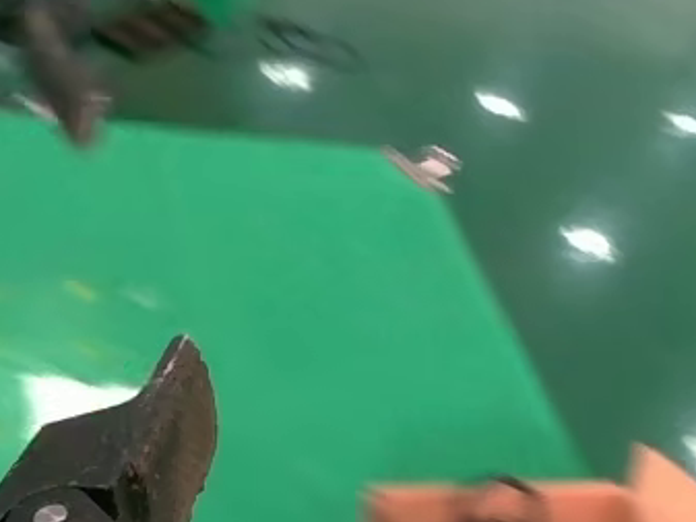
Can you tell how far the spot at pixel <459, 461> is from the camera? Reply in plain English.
The spot at pixel <459, 461> appears at a camera distance of 0.68 metres.

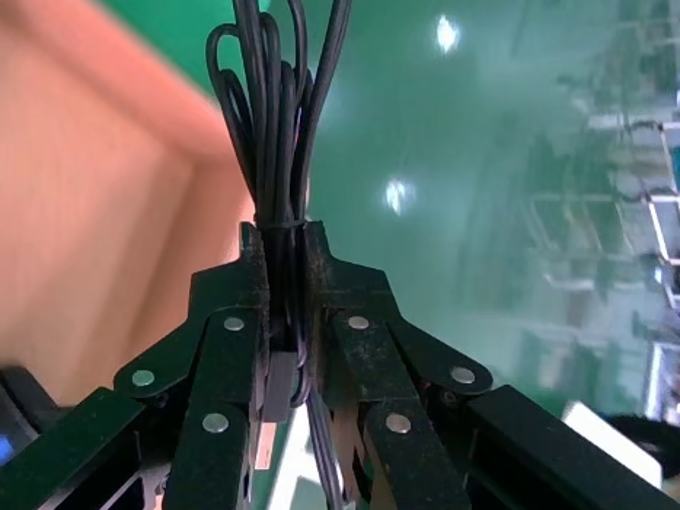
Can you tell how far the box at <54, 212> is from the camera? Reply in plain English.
The box at <54, 212> appears at a camera distance of 0.38 metres.

